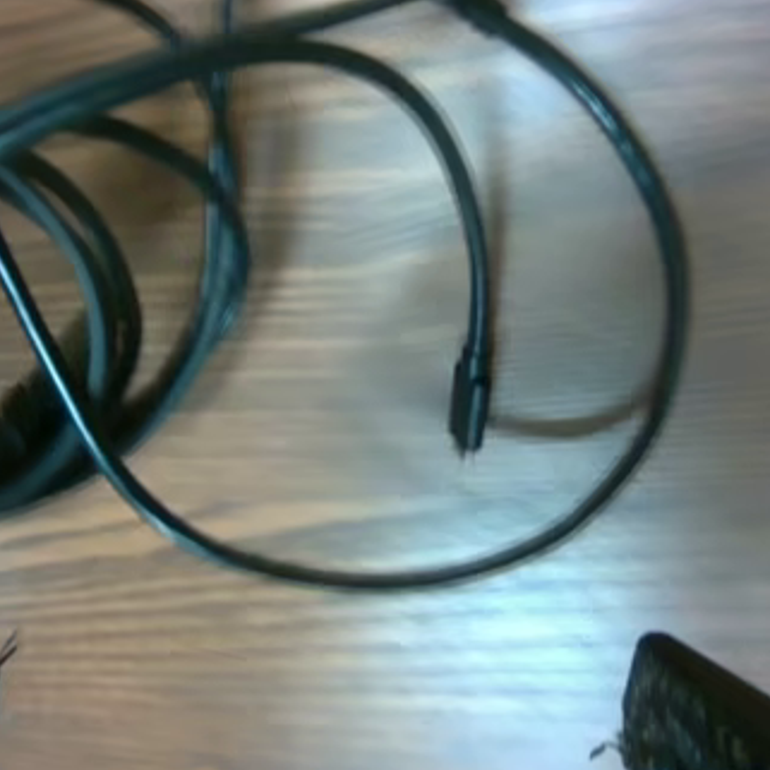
Prompt: does the gripper need to shift right to line up with the small plug at column 471, row 377
a) No b) Yes
Response: b)

Prompt: Given the gripper's current pointing direction, how far ahead of the fingertips is the small plug at column 471, row 377?
a) 12.0 centimeters b) 20.5 centimeters
Response: a)

